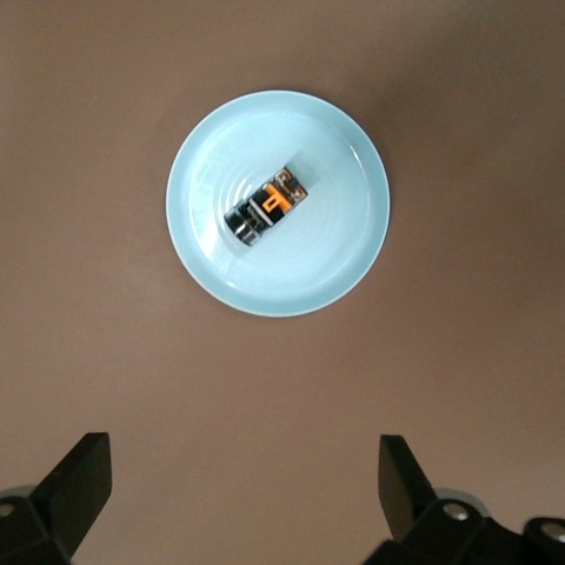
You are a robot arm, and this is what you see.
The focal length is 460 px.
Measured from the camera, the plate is 15.8 in away.
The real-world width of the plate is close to 7.3 in.
